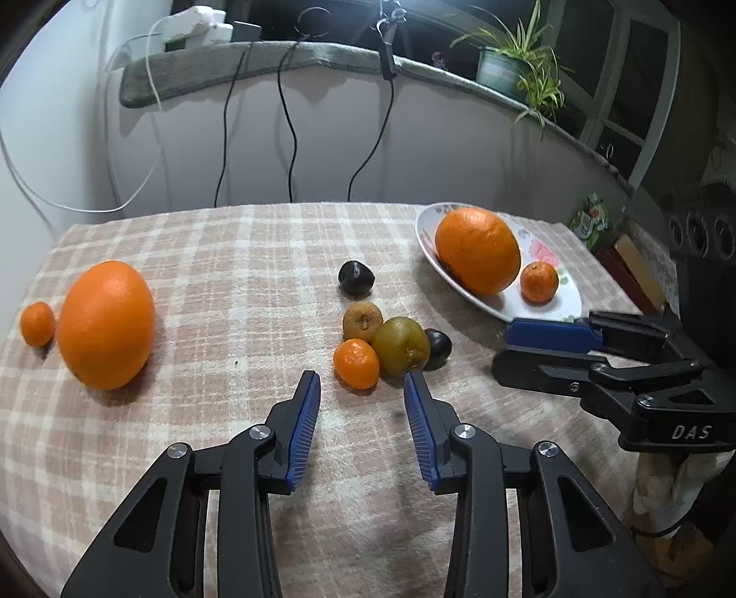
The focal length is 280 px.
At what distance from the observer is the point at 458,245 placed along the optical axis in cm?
18.8

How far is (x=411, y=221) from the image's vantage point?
0.309 m

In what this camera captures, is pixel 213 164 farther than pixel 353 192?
No

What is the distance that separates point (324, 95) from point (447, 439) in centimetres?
46.1

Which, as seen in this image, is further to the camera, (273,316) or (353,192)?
(353,192)

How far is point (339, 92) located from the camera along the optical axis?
34.7 centimetres

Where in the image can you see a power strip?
[193,25]

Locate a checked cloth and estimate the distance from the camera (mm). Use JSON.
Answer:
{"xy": [229, 257], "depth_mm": 211}

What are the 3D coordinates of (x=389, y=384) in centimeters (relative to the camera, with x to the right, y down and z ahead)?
(1.6, 4.7, 16.4)

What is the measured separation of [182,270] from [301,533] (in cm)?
20.0

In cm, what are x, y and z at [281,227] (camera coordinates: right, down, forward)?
(-7.7, -7.5, 25.3)

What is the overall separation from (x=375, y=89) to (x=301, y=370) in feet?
1.428

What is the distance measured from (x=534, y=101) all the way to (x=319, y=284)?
491 mm

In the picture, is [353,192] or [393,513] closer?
[393,513]

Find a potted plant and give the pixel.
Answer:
(511, 64)

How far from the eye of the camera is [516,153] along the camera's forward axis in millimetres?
503

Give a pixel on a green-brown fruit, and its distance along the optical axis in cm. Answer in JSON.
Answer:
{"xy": [400, 345], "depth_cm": 15.0}

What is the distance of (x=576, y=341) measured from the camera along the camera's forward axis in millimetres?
122

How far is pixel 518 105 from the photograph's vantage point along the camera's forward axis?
403 millimetres

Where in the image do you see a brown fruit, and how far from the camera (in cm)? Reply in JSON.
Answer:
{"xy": [363, 320], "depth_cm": 16.8}

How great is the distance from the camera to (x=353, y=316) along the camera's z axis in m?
0.169

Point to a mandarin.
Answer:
(36, 323)

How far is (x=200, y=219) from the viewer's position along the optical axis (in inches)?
9.45
